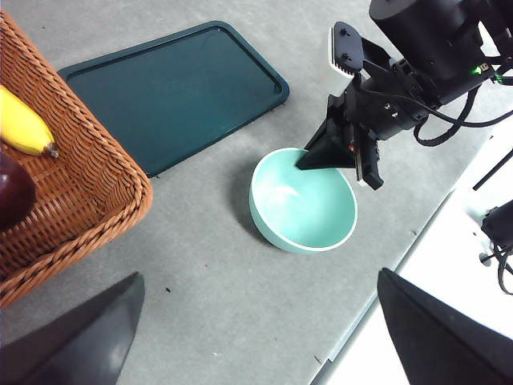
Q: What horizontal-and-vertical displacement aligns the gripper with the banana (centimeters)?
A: left by 20.7 and up by 1.1
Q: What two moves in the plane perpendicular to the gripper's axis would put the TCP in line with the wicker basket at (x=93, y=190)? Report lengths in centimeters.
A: left by 16.1 and down by 4.8
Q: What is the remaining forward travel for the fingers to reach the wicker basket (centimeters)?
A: 22.0
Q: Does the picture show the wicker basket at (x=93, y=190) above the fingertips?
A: yes
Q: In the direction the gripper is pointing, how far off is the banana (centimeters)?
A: 21.1
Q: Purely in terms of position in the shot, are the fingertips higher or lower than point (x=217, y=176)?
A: lower
